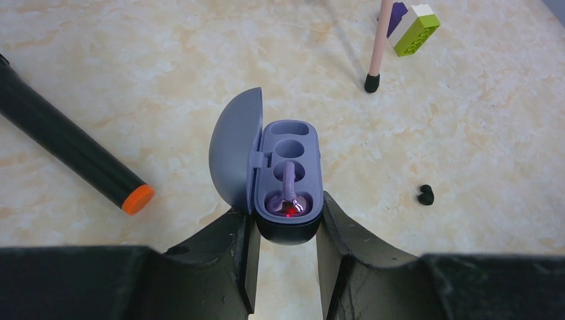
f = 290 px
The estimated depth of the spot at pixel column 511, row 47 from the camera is 530 millimetres.
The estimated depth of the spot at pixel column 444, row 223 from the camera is 369 millimetres.
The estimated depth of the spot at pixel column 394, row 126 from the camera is 405 millimetres.
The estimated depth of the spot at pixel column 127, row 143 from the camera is 316 millimetres.
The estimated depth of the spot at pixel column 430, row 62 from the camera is 467 millimetres.
